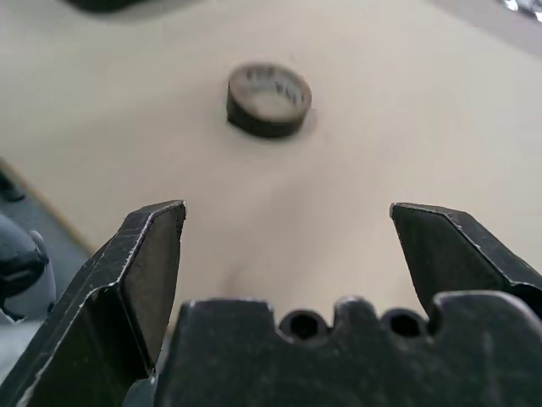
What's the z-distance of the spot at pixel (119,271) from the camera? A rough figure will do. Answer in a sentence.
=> The camera's distance to the spot at pixel (119,271) comes out to 60 mm.
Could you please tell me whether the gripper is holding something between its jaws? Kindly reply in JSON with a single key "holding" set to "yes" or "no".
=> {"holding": "no"}
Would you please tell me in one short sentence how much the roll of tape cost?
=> I can't tell from the photo what the tape cost.
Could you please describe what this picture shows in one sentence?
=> A black gripper with open jaws faces a pale tabletop on which a dark roll of tape is lying, with a few partly visible objects at the edges of the view.
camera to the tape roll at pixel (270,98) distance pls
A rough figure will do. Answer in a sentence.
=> The depth of the tape roll at pixel (270,98) is 200 mm.
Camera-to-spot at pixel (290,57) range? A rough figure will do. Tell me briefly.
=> The depth of the spot at pixel (290,57) is 249 mm.
